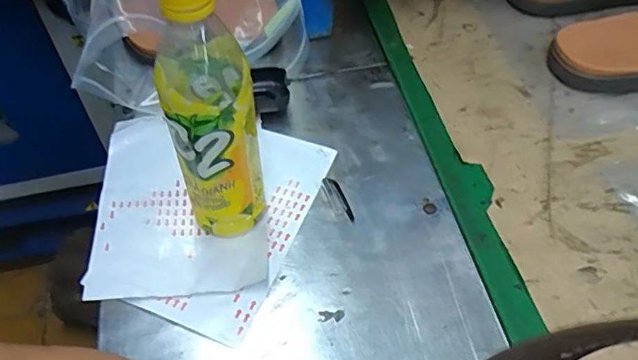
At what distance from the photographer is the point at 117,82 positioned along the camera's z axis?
528 millimetres

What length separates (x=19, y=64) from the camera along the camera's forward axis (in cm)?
89.2

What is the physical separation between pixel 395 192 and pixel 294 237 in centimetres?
9.9

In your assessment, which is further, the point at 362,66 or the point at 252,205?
the point at 362,66

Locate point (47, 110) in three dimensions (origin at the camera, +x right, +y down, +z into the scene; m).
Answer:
(-0.589, -0.149, 1.032)

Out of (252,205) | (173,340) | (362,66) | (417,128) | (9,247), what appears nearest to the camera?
(173,340)

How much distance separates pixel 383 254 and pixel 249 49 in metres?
0.265

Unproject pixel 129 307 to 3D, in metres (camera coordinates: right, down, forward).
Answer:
(-0.148, 0.099, 0.369)

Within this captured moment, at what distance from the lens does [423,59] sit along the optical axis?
22.32 inches

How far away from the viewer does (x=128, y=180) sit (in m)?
0.449

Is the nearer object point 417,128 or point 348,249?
point 348,249

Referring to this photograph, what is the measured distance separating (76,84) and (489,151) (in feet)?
1.268

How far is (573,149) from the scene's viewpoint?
48.4 centimetres

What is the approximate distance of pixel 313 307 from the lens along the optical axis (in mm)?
376

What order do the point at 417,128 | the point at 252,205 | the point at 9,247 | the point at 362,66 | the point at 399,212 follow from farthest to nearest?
the point at 9,247 → the point at 362,66 → the point at 417,128 → the point at 399,212 → the point at 252,205

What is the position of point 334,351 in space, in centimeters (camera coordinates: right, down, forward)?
(1.0, 12.4, 35.7)

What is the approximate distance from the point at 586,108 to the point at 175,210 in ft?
1.327

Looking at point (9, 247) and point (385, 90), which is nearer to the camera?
point (385, 90)

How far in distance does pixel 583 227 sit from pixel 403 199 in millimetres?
142

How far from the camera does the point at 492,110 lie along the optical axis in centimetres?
51.6

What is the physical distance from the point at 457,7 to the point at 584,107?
7.46 inches

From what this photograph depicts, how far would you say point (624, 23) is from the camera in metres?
0.564

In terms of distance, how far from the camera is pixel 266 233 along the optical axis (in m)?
0.417
